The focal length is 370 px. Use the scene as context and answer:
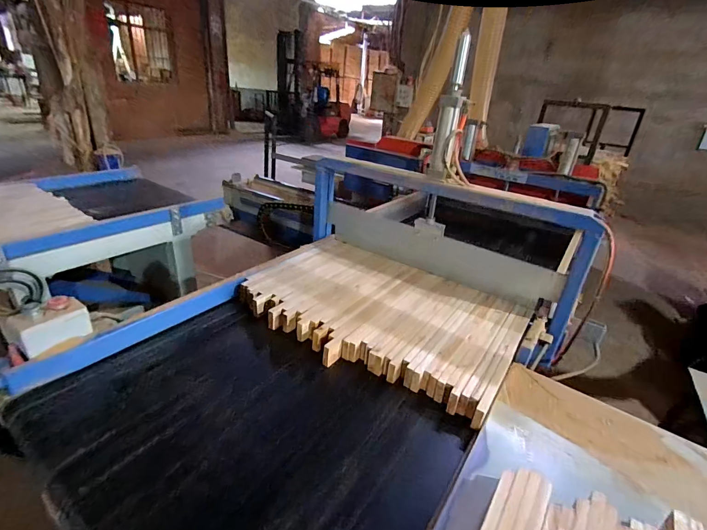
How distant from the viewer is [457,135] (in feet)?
3.649

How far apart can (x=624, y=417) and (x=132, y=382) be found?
3.688 ft

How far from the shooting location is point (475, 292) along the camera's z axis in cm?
120.6

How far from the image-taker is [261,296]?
1097 millimetres

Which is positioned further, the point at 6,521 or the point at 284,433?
the point at 6,521

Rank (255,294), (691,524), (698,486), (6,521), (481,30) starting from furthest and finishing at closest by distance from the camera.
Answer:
(481,30)
(6,521)
(255,294)
(698,486)
(691,524)

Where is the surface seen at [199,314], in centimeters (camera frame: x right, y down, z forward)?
(-43.9, 14.2, 104.8)

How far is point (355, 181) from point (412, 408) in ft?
6.743

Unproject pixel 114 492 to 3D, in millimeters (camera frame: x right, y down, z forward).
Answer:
(-410, 390, 630)

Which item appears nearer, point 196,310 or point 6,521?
point 196,310

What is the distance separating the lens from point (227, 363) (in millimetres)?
930

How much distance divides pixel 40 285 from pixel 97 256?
228 millimetres

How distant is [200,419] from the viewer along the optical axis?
0.765 meters

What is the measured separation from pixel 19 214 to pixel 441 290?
69.19 inches

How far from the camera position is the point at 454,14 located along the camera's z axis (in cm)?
197.9

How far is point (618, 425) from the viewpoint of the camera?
80.9 cm

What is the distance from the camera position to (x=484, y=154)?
2195 mm

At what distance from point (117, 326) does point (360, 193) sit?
1955mm

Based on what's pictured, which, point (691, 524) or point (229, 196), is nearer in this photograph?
point (691, 524)

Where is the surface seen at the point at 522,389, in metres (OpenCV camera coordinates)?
(0.408, 0.300, 0.884)

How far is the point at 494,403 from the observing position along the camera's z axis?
2.774 ft

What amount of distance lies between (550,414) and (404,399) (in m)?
0.331

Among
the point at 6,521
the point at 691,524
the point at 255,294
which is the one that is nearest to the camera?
the point at 691,524
